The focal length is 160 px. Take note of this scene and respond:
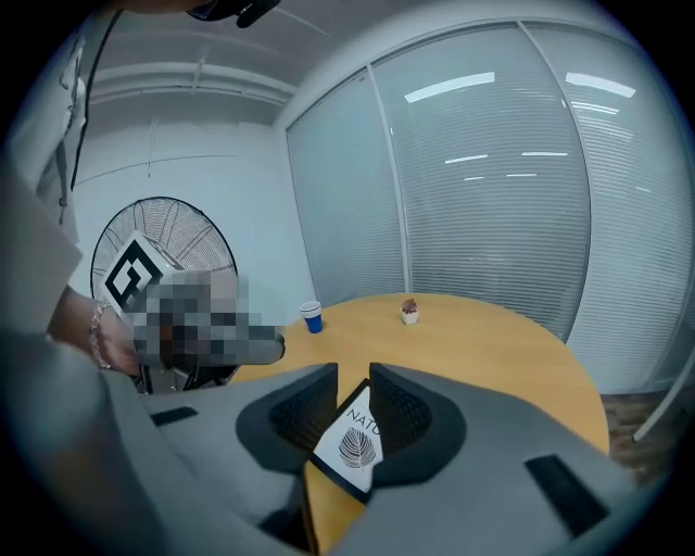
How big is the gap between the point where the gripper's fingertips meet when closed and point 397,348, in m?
0.395

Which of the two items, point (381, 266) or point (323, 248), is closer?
point (381, 266)

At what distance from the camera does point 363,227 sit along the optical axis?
1190mm

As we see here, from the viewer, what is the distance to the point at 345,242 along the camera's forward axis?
1.339 meters

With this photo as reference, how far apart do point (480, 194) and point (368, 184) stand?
710 mm

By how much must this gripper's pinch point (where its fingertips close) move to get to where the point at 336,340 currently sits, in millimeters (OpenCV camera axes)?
(-40, 147, 421)

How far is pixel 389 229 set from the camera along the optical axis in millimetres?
1069

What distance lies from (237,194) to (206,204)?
0.303 meters

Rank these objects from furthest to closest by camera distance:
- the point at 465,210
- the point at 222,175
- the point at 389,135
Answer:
the point at 222,175 > the point at 389,135 > the point at 465,210

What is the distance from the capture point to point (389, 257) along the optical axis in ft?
3.722

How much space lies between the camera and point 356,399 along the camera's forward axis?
29.6 centimetres

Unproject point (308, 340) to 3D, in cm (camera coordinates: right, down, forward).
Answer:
(-14.4, 20.9, 54.5)

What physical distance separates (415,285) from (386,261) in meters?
0.266

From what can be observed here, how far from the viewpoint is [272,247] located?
156.9 centimetres

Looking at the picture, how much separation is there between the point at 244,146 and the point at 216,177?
488mm

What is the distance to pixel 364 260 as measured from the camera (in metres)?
1.277

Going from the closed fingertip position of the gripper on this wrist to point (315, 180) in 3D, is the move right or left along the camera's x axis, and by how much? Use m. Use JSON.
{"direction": "left", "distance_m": 0.307}

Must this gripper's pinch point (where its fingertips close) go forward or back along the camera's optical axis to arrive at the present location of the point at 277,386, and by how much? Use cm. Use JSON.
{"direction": "back", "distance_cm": 3.8}

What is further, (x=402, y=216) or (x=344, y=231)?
(x=344, y=231)

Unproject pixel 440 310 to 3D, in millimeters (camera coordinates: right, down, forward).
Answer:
(363, 119, 609)

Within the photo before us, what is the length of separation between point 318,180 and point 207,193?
103.5 centimetres

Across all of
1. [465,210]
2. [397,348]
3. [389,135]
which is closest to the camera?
[397,348]

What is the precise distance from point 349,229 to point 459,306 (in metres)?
0.968

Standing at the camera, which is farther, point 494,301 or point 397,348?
point 494,301

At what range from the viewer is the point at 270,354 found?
0.151 metres

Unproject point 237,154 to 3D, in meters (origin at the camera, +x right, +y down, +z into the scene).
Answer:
(-1.149, -1.282, 1.230)

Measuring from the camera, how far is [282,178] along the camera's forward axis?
1.583 metres
